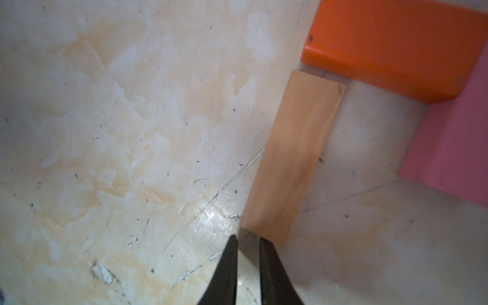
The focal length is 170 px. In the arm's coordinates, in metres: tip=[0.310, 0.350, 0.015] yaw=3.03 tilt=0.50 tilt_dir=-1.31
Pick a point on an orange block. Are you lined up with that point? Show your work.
Orange block: at (405, 46)
Spot straight below the gripper: (248, 241)
Gap right in the picture ≈ 0.066 m
Gap up in the picture ≈ 0.089 m
Picture right, in the arm's axes = (cos(yaw), sin(yaw)) = (cos(3.03), sin(3.03)) = (-0.994, 0.111)
Picture up, in the arm's axes = (-sin(yaw), cos(yaw)) = (-0.111, -0.994)
Move = gap right × picture right + gap up × picture up = 0.066 × (-0.994, 0.111) + 0.089 × (-0.111, -0.994) = (-0.075, -0.081) m
Goal = tip + move = (0.310, 0.350) + (-0.075, -0.081) = (0.235, 0.269) m
Distance to move = √((-0.075)² + (-0.081)²) = 0.110 m
Lined up (within 0.02 m)? 0.110 ≥ 0.02, so no
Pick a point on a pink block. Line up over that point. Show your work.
Pink block: at (446, 160)
Spot straight below the gripper: (248, 241)
Gap right in the picture ≈ 0.081 m
Gap up in the picture ≈ 0.047 m
Picture right, in the arm's axes = (cos(yaw), sin(yaw)) = (cos(3.03), sin(3.03)) = (-0.994, 0.111)
Picture up, in the arm's axes = (-sin(yaw), cos(yaw)) = (-0.111, -0.994)
Move = gap right × picture right + gap up × picture up = 0.081 × (-0.994, 0.111) + 0.047 × (-0.111, -0.994) = (-0.086, -0.038) m
Goal = tip + move = (0.310, 0.350) + (-0.086, -0.038) = (0.224, 0.312) m
Distance to move = √((-0.086)² + (-0.038)²) = 0.094 m
Already lined up (within 0.02 m)? 0.094 ≥ 0.02, so no
